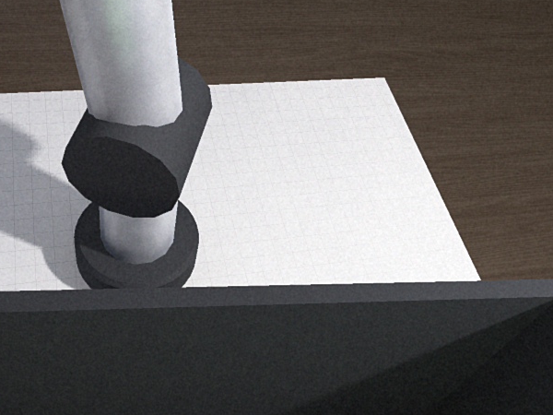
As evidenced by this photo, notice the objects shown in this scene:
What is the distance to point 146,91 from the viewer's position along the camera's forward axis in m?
0.39

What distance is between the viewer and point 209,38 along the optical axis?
2.13 m

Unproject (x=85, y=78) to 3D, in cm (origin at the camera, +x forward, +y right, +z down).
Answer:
(38.6, -11.6, -7.8)

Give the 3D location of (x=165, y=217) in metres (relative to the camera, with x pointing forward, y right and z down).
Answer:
(0.501, -0.087, 0.007)

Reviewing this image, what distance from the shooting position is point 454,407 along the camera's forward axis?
48.5 centimetres

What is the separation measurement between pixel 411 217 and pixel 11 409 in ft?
1.39

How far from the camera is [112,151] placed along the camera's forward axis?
1.332 feet

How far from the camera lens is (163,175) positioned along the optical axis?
0.42m

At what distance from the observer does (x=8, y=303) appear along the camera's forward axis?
30.4 centimetres

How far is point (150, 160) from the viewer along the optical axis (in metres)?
0.41

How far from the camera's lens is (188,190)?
637 mm

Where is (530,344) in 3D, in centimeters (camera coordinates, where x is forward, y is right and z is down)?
(39.6, 15.3, 8.2)

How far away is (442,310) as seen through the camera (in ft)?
1.19
